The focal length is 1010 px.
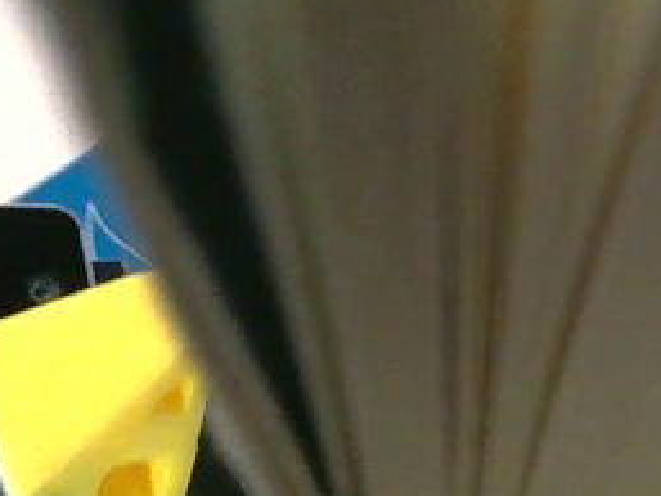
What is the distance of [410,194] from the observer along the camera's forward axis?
45 millimetres

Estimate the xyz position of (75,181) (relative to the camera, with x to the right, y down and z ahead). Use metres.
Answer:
(-0.192, -0.052, 0.807)

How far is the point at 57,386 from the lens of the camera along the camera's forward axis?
0.494 ft

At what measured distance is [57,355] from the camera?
0.502ft

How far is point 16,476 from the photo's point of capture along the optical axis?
0.145 m

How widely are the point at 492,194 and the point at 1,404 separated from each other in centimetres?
12.1

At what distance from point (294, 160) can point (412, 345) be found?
0.010 m

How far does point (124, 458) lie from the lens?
14.9cm

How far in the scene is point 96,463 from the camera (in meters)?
0.146

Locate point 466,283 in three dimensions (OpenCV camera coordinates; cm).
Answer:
(0.6, 0.2, 4.6)

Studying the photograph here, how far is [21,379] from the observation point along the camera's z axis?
0.501 feet

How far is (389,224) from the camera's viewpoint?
0.150ft

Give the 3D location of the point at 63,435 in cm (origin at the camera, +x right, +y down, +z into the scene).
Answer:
(-3.6, 2.6, 14.6)

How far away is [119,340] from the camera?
153mm
